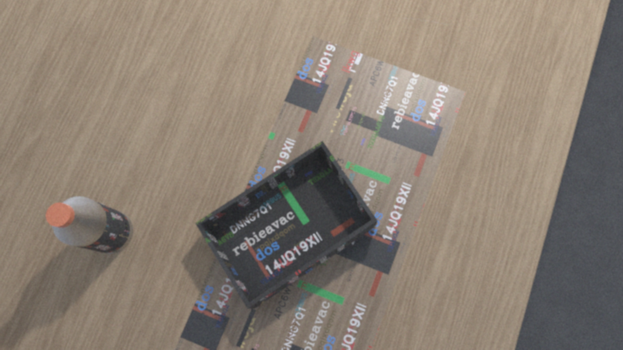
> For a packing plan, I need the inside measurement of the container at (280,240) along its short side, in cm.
About 13 cm
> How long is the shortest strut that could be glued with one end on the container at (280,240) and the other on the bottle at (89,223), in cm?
About 11 cm
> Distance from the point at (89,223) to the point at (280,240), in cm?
About 27 cm
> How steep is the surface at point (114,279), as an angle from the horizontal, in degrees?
About 0°
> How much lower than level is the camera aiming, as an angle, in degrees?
About 77°
